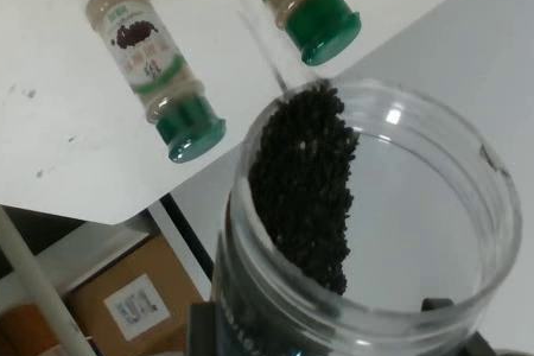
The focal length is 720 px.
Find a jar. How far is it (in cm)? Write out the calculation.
Position in the image: (152, 63)
Endpoints: (129, 84), (181, 52)
Apparent size = √((181 − 129)² + (84 − 52)²) = 61 px
Actual size ≈ 3.4 cm
Distance from the camera = focal length × actual size / apparent size = 720 × 3.4 / 61 = 40.1 cm
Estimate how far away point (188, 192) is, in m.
0.99
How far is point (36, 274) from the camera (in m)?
1.19
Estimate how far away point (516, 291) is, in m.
0.86
